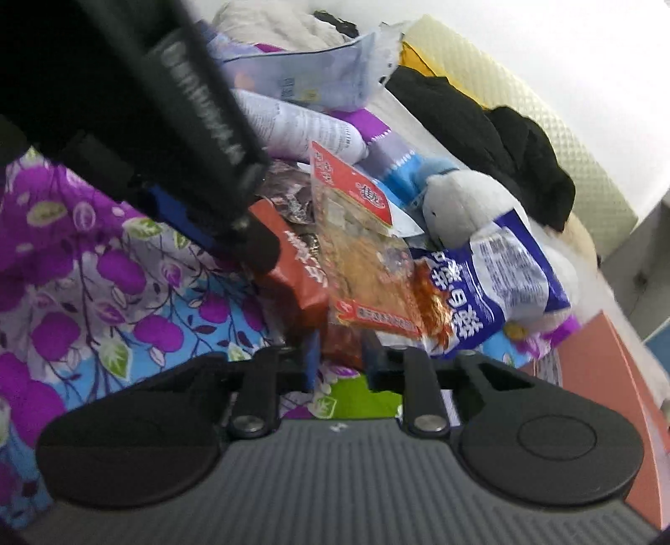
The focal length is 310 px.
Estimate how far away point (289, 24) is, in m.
0.561
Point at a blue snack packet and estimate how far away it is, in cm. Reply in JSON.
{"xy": [468, 290], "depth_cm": 25.0}
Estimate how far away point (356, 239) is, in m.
0.227
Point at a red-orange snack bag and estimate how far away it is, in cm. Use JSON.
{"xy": [294, 286], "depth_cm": 16.3}
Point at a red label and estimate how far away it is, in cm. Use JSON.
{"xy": [331, 171], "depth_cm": 24.8}
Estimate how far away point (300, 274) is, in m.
0.169
